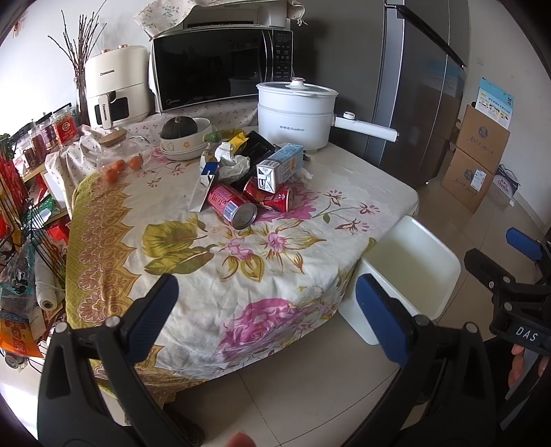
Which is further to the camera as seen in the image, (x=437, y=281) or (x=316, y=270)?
(x=437, y=281)

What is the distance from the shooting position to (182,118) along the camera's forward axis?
501mm

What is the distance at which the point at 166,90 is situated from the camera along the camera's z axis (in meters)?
0.49

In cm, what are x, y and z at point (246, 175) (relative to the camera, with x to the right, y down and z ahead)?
(-3.8, -7.9, 39.8)

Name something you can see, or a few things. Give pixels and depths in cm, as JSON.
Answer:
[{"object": "carton", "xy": [281, 167], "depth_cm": 34.9}, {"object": "table", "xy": [362, 179], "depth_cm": 47.6}, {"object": "white pot", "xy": [296, 110], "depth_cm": 47.6}, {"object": "dark wrapper", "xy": [257, 146], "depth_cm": 43.4}, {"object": "microwave", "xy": [220, 65], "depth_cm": 51.3}, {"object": "bowl", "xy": [186, 143], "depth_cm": 48.7}]

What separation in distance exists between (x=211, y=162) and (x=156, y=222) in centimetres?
15.4

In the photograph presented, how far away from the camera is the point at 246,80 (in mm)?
583

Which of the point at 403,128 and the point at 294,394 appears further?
the point at 403,128

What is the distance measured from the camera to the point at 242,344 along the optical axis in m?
0.25

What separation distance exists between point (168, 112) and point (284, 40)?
45.5 centimetres

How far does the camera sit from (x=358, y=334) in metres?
0.48

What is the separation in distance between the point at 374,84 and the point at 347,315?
698 millimetres

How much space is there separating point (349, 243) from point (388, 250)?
295 mm

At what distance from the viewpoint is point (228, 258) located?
0.31 m

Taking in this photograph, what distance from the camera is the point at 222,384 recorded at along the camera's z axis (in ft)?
1.29

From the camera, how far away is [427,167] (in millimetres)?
886

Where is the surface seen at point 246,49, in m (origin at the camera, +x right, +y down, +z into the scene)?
(-0.060, -0.516, 0.502)

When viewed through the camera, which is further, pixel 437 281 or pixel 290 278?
pixel 437 281
